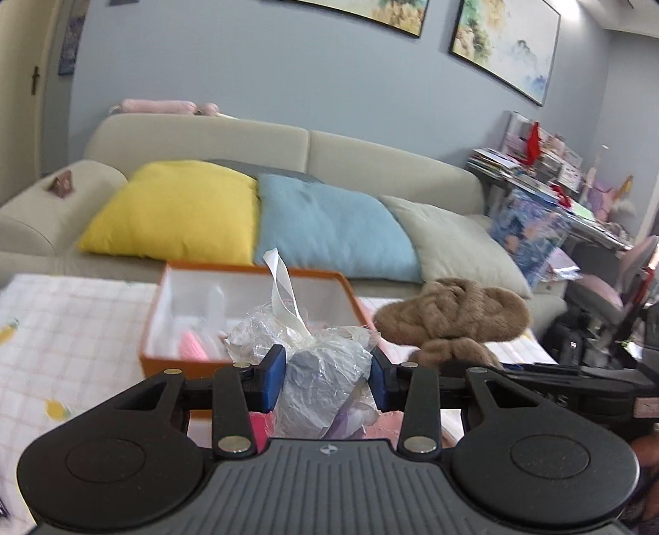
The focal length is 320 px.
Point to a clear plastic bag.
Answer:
[322, 375]

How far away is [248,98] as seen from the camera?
4.079 ft

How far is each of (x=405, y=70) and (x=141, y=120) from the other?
1.23m

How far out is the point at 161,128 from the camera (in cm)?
107.9

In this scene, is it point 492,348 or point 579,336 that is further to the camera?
point 579,336

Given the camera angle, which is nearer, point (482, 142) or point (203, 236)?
point (203, 236)

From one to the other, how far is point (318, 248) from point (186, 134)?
861mm

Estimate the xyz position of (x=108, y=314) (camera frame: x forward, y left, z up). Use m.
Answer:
(0.457, 0.392, -0.080)

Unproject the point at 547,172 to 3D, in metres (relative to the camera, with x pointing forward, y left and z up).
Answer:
(1.500, -1.298, 0.576)

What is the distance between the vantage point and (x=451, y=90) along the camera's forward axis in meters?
1.40

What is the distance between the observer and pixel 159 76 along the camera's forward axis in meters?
1.08

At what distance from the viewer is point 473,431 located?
0.06 m

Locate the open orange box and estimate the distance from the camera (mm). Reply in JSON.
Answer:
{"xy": [157, 316], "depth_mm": 375}

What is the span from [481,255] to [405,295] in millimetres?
273

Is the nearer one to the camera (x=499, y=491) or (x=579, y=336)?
(x=499, y=491)

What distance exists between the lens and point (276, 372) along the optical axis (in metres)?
0.12

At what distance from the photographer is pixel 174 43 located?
3.349 feet

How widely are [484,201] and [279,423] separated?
173.2 cm

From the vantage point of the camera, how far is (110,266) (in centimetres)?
58.3
